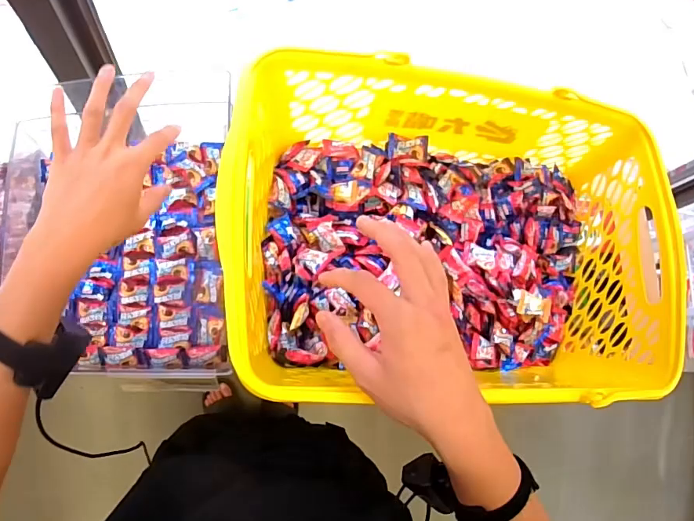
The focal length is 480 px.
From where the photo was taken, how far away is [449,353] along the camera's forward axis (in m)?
0.321

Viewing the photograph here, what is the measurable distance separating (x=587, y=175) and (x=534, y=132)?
11.9cm

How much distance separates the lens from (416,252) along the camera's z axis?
0.351 m

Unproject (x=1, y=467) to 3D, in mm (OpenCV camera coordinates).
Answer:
(-263, 158, 276)

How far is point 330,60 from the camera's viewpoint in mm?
420

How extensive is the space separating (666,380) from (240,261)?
454 mm

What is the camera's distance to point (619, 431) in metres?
1.618

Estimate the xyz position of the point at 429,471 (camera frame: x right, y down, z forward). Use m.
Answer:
(0.078, 0.176, 0.383)

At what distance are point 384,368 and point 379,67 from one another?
0.896 ft

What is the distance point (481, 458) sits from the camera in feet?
1.050

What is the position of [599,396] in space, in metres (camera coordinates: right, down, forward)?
(0.238, 0.110, 0.385)

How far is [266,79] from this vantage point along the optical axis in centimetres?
41.2

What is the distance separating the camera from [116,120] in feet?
1.159

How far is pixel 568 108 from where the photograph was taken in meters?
0.460

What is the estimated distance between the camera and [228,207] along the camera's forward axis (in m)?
0.361
